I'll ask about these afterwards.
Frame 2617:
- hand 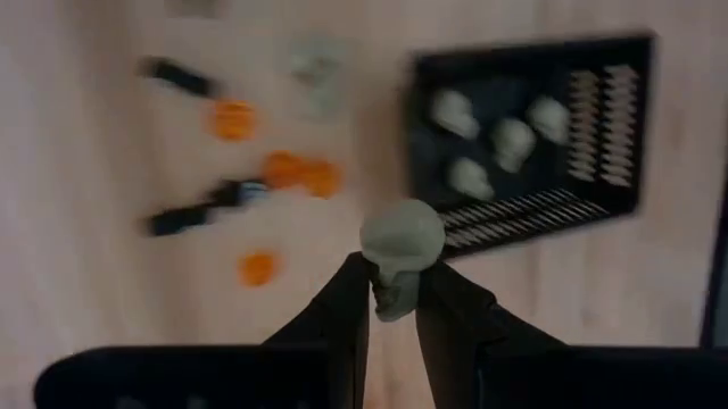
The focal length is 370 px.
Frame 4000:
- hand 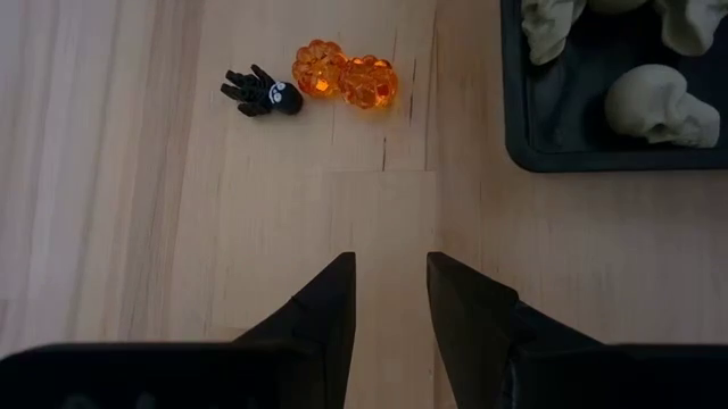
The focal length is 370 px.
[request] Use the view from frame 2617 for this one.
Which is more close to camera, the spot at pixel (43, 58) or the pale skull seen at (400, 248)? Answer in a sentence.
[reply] Between the pale skull seen at (400, 248) and the spot at pixel (43, 58), the nearer to the camera turns out to be the pale skull seen at (400, 248).
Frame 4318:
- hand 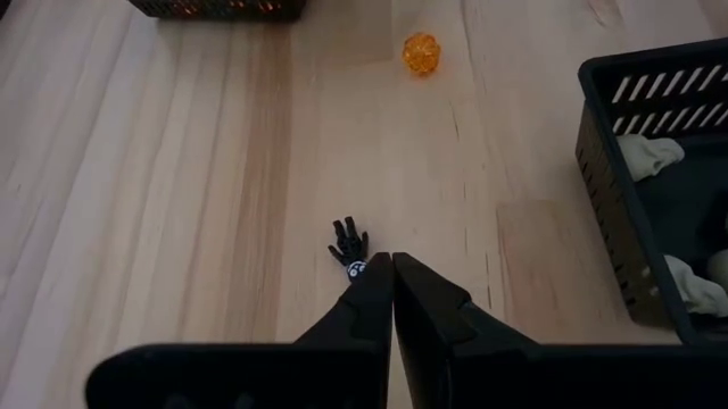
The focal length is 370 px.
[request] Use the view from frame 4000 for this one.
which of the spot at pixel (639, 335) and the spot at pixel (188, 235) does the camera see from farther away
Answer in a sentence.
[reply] Of the spot at pixel (639, 335) and the spot at pixel (188, 235), the one sitting further away is the spot at pixel (188, 235).
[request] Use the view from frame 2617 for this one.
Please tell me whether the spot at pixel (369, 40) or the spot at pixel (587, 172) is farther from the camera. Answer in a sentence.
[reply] Of the spot at pixel (369, 40) and the spot at pixel (587, 172), the one with the larger depth is the spot at pixel (587, 172).
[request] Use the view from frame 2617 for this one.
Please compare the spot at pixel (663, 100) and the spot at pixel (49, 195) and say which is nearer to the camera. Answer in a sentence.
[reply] Between the spot at pixel (663, 100) and the spot at pixel (49, 195), the one closer to the camera is the spot at pixel (49, 195).
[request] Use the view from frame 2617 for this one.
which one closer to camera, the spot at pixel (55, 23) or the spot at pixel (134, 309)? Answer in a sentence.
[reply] Checking the spot at pixel (55, 23) against the spot at pixel (134, 309), the one with less depth is the spot at pixel (55, 23).
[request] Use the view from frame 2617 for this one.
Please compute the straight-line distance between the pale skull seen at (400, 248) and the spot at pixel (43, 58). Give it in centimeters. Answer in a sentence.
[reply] The 3D distance between the pale skull seen at (400, 248) and the spot at pixel (43, 58) comes to 20.6 centimetres.
